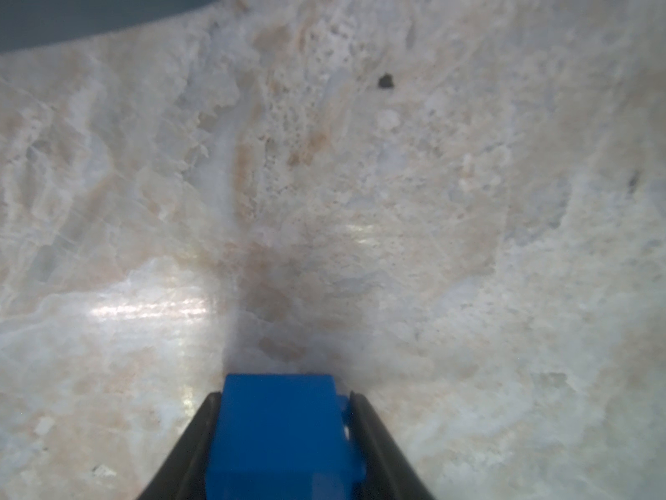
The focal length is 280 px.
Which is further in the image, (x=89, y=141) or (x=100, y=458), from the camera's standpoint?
(x=100, y=458)

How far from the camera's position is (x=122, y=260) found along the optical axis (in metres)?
0.076

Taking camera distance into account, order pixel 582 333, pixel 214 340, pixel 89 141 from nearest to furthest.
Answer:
pixel 89 141 → pixel 214 340 → pixel 582 333

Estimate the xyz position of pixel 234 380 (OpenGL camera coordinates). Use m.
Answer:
(-0.034, -0.042, -0.092)

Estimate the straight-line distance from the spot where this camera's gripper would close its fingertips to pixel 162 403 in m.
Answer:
0.046

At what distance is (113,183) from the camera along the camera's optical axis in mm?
69

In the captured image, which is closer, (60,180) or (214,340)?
(60,180)

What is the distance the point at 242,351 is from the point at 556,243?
4.15 inches

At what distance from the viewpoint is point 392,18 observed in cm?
7.0

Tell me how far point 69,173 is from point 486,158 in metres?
0.115

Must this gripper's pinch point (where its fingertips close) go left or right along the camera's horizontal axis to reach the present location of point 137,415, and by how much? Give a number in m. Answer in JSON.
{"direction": "left", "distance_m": 0.057}

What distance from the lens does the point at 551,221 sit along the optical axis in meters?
0.096

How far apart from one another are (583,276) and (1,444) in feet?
0.717

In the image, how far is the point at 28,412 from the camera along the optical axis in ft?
0.284

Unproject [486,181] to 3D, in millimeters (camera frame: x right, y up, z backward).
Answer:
(43, 18, -88)

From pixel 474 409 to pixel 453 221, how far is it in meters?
0.074

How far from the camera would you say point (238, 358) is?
0.094m

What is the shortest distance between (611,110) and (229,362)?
131mm

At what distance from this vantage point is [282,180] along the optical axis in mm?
77

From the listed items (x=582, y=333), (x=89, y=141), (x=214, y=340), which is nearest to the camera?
(x=89, y=141)

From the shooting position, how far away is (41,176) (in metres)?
0.064

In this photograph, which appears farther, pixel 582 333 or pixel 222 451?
pixel 582 333

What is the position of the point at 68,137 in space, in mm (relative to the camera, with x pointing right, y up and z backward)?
(-69, 28, -63)

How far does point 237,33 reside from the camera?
64 millimetres

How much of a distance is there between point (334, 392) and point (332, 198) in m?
0.059

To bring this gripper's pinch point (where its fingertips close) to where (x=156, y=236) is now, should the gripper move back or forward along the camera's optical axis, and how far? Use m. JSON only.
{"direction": "back", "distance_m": 0.017}

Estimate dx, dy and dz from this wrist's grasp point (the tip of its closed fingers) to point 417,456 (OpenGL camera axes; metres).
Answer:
(0.051, -0.030, -0.031)
